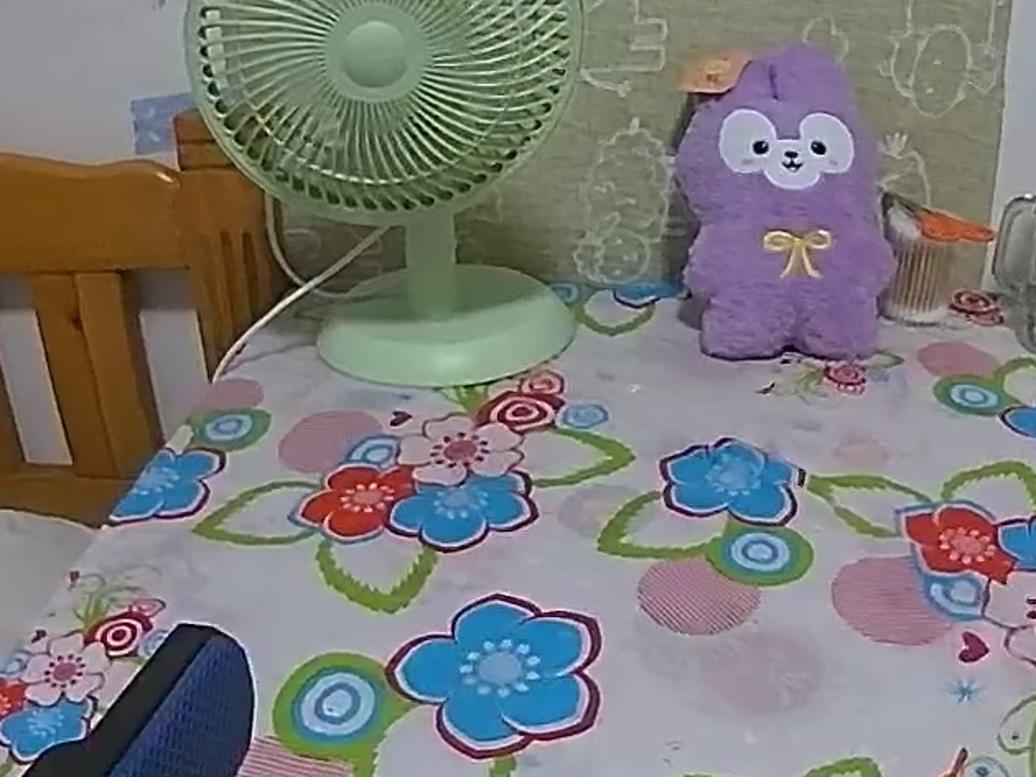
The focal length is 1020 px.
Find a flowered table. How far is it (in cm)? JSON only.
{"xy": [656, 677], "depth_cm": 38.8}
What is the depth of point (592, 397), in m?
0.605
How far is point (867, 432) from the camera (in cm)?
57.5
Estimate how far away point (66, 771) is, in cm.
7.8
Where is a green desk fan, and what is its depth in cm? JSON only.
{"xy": [392, 134], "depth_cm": 51.4}
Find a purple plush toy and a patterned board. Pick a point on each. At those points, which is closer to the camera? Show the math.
Purple plush toy: at (789, 223), depth ≈ 64.8 cm
Patterned board: at (926, 68), depth ≈ 73.5 cm
Compare the depths: 64.8 < 73.5
Closer: purple plush toy
